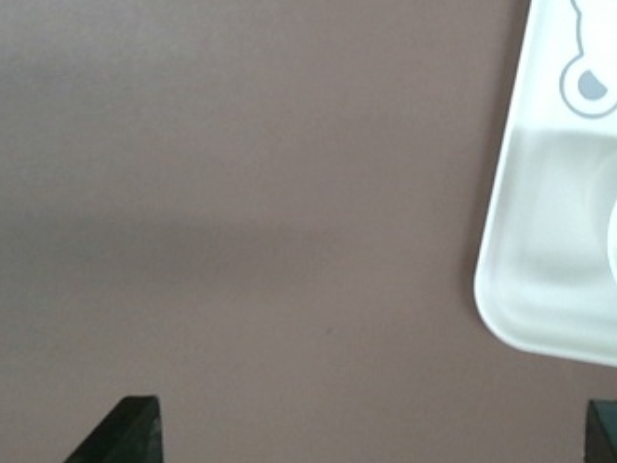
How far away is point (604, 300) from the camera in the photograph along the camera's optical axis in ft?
1.14

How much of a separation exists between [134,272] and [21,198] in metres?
0.07

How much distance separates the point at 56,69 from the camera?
1.200 ft

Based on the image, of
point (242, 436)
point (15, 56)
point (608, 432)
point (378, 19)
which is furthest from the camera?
point (242, 436)

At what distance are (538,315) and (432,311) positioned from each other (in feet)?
0.17

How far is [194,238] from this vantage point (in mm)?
374

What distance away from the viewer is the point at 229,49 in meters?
0.35

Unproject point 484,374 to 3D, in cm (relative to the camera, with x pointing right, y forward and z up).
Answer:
(9.0, 36.7, -7.3)

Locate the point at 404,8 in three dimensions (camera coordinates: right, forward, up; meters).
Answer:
(0.045, 0.333, 0.106)

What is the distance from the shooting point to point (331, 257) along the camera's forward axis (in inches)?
14.40

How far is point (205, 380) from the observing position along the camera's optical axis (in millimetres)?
390

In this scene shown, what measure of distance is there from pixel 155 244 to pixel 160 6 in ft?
0.38

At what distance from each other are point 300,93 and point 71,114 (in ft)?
0.37

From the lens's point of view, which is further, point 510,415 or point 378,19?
point 510,415

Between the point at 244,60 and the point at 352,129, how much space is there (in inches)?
2.42

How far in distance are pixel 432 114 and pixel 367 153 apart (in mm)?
37

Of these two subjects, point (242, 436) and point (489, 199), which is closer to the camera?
point (489, 199)

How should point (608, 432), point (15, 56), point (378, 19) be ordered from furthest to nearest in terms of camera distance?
point (15, 56) > point (378, 19) > point (608, 432)

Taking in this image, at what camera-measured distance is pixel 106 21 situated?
35.7 centimetres

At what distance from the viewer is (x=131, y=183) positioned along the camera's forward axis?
14.68 inches

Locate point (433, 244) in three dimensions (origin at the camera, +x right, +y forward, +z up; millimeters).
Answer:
(63, 356, -6)

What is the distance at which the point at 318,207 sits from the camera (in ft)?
1.19

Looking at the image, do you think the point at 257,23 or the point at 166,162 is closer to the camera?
the point at 257,23
